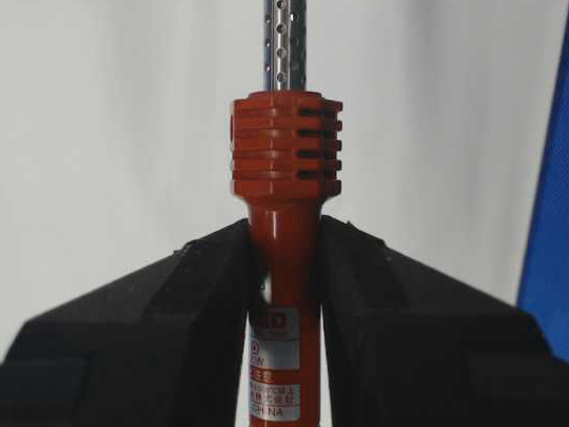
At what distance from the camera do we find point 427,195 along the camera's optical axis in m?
0.28

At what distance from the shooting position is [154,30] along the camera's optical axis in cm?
24.2

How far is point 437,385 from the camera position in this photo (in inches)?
2.92

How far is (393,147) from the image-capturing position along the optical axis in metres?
0.27

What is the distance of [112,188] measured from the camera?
0.861ft

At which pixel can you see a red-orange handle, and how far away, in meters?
(283,156), 0.142 meters

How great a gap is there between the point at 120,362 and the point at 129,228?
0.20 metres

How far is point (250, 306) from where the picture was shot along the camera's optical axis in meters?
0.15

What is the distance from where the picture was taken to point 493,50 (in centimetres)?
25.9

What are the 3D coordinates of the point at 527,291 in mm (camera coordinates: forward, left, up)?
(305, -108, -35)

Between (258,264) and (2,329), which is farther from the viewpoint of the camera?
(2,329)

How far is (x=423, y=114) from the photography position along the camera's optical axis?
0.27 m

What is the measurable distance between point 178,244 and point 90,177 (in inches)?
1.70

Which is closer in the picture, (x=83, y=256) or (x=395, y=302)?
(x=395, y=302)

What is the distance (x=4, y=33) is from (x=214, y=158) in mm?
85

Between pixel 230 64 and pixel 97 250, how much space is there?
0.296 feet

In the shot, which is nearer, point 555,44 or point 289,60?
point 289,60

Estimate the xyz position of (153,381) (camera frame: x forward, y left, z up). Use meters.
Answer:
(0.073, 0.014, -0.018)
